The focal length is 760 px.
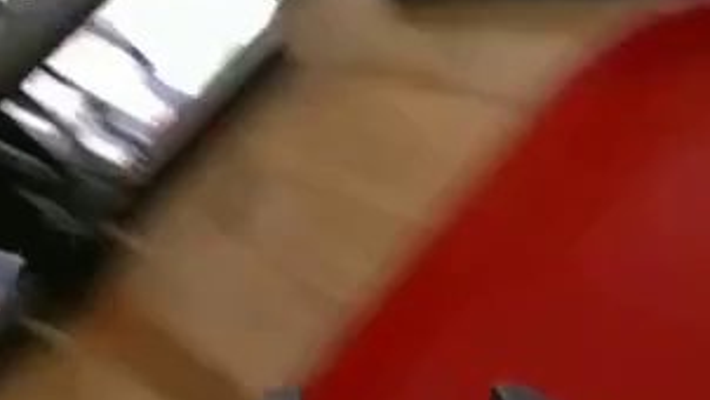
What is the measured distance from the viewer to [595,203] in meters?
0.35

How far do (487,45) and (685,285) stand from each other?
0.846 ft

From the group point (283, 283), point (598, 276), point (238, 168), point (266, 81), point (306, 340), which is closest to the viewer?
point (598, 276)

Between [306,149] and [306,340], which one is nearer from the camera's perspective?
[306,340]

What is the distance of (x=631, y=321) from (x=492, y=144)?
0.522ft

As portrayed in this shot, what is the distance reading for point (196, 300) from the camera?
50.8 cm

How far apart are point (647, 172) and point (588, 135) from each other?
0.05 m

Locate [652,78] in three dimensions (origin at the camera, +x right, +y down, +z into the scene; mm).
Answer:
(145, -58, 388)

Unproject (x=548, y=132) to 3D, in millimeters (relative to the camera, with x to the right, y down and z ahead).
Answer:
(99, -33, 401)

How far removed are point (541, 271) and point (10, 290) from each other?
0.50 metres

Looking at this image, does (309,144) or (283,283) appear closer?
(283,283)

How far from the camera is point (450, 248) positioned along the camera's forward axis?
38.1cm

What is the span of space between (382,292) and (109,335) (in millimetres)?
266

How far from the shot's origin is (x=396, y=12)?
0.64 metres

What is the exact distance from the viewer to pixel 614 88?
0.40 meters

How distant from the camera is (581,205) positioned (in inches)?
13.97

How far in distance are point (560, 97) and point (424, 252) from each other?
0.11 metres

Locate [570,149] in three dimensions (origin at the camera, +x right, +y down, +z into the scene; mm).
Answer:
(106, -24, 387)

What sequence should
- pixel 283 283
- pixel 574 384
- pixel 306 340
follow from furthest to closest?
pixel 283 283 → pixel 306 340 → pixel 574 384

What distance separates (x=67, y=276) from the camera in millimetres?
651

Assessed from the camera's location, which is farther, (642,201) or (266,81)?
(266,81)

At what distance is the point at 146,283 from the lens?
0.57 metres

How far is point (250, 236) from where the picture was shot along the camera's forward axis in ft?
1.72
